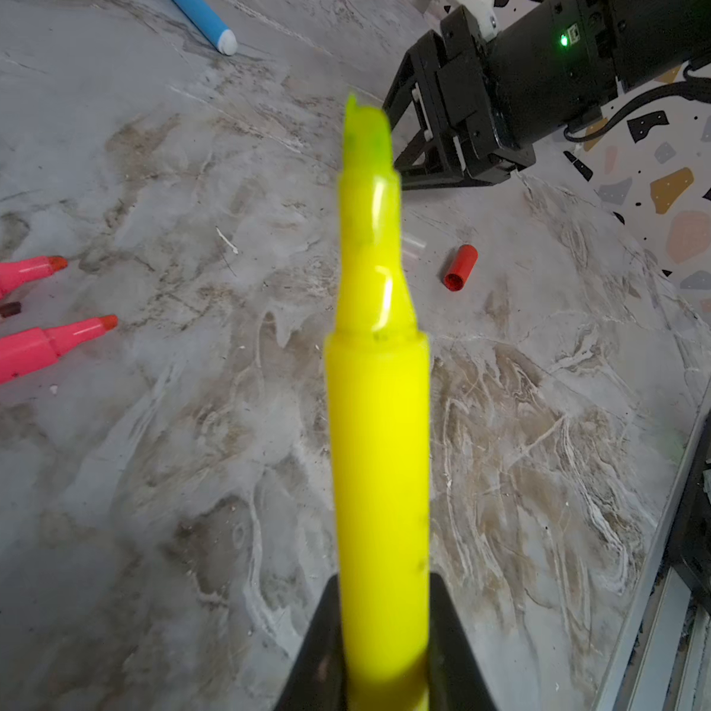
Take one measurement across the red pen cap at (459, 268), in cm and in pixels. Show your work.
Physical span: about 3.8 cm
Edges: (449, 289), (471, 245)
Span in pixels = sqrt((471 - 449)^2 + (289 - 245)^2) = 49 px
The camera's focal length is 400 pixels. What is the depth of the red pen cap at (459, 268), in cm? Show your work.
Depth = focal length * physical span / span in pixels = 400 * 3.8 / 49 = 31.0 cm
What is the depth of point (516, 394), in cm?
28.6
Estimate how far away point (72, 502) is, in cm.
14.8
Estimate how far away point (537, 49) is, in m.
0.20
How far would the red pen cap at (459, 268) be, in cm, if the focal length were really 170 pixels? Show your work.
Depth = focal length * physical span / span in pixels = 170 * 3.8 / 49 = 13.2 cm
